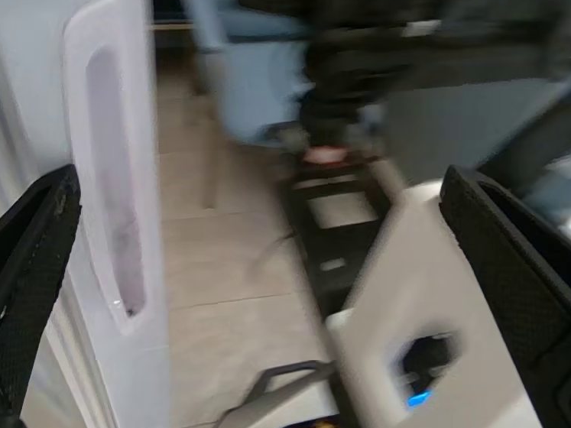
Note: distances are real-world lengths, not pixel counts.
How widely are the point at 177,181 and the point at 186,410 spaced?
78.0cm

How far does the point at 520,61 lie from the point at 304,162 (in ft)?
0.968

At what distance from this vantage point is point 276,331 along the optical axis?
1.434m

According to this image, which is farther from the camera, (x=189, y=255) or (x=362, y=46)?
(x=189, y=255)

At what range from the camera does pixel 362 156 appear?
2.227ft

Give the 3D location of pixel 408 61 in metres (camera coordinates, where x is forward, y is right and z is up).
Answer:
(0.600, 0.141, 0.179)

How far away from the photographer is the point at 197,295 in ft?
4.731

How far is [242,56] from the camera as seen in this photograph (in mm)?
1581

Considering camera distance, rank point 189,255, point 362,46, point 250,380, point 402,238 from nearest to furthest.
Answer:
point 402,238
point 362,46
point 250,380
point 189,255

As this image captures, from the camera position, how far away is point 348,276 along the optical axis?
22.89 inches

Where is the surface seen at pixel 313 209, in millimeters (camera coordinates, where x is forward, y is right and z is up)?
(633, 32, 7)

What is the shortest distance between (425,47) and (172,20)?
1.505m

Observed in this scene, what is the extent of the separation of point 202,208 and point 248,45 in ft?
1.843

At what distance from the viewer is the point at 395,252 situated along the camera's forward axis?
381 mm

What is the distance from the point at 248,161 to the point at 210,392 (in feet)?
2.881

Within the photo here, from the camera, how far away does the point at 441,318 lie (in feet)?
1.141

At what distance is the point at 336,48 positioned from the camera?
548 millimetres

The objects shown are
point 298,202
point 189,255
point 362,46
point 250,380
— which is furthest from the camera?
point 189,255

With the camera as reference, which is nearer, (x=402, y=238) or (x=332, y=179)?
(x=402, y=238)

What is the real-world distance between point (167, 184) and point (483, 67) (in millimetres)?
1224

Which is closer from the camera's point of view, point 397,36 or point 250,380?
point 397,36

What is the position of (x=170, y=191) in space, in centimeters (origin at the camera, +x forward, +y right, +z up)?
(166.3, -39.6, 7.9)

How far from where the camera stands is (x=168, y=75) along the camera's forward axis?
6.789ft
